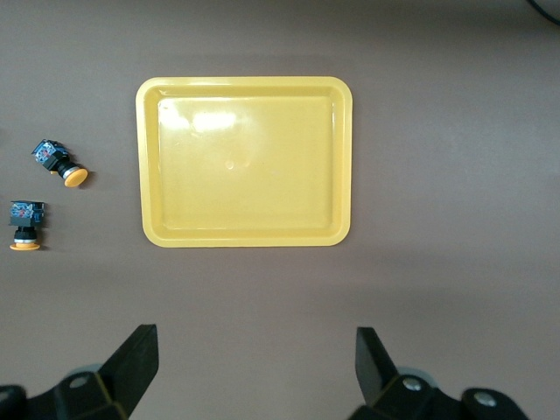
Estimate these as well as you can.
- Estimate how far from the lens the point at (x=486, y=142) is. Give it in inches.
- Looks like 22.0 in.
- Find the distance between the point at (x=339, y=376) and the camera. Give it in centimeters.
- Close to 60.8 cm.
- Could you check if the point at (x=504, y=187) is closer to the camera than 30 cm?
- no
